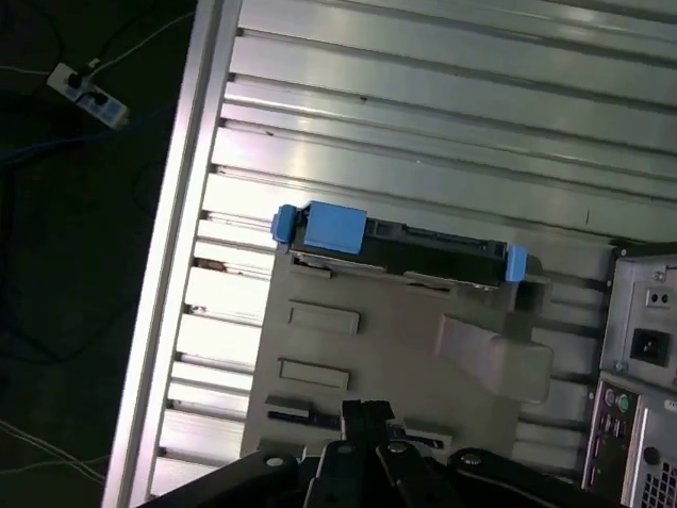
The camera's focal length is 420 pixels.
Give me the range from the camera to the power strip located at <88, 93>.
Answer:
Roughly 45.9 in.
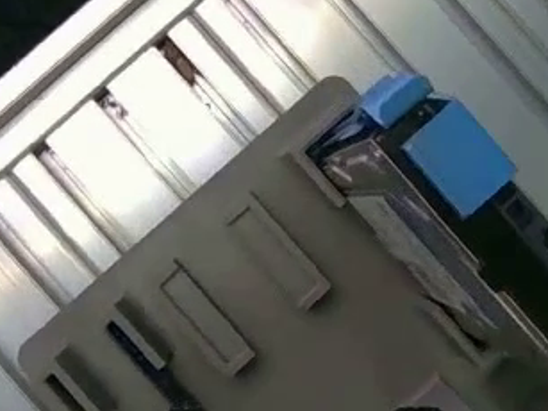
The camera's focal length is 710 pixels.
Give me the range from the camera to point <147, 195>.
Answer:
Roughly 13.7 in.
